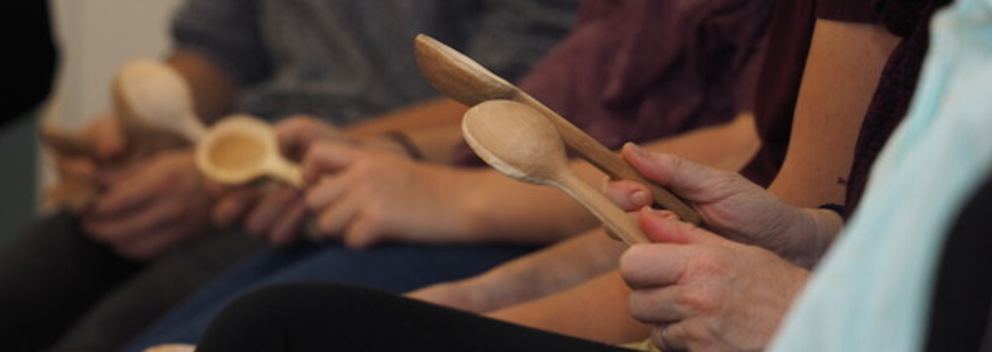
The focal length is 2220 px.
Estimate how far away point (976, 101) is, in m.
1.251
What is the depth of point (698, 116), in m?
2.171
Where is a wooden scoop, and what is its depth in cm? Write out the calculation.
Pixel: (496, 88)
Opposite edges: (417, 48), (701, 220)
Size in pixels = sqrt((701 - 417)**2 + (220 - 48)**2) = 332 px
True size ~ 24.2 cm
Depth = focal length * true size / size in pixels = 2220 * 24.2 / 332 = 161.8 cm
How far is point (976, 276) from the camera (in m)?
1.294
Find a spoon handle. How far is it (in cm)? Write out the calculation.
Pixel: (609, 159)
Opposite edges: (516, 95), (701, 223)
Size in pixels = sqrt((701 - 516)**2 + (223 - 95)**2) = 225 px
True size ~ 16.4 cm
Depth = focal length * true size / size in pixels = 2220 * 16.4 / 225 = 161.8 cm
